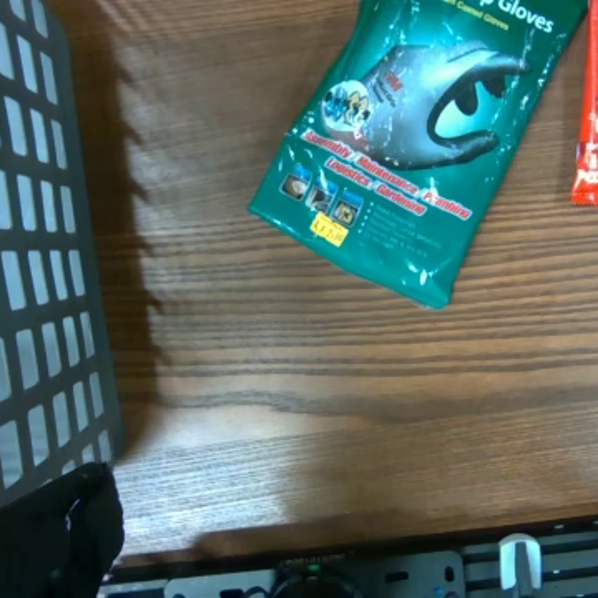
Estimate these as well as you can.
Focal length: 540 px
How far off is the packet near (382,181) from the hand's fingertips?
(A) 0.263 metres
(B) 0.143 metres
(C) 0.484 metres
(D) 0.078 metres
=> (A)
